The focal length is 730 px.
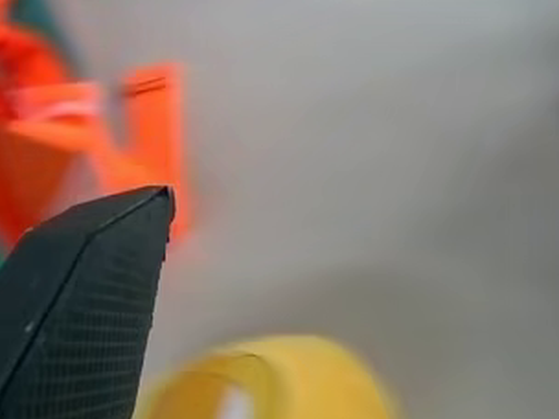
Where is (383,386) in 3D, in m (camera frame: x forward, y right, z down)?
(0.222, 0.032, 0.054)

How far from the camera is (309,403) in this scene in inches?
7.26

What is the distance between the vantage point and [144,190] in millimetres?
103

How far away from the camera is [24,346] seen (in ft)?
0.213

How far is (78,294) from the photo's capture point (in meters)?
0.073

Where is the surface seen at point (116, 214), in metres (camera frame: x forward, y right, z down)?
(0.087, -0.019, 0.000)

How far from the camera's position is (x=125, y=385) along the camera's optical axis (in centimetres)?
8.7

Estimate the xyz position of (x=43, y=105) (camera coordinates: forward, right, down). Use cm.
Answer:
(26.8, -8.4, -3.7)

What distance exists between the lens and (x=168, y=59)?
0.379 metres

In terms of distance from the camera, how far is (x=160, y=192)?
0.104 metres

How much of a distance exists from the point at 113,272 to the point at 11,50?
216mm

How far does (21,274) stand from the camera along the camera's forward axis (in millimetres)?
73

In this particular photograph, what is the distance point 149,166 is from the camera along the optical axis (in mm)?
295
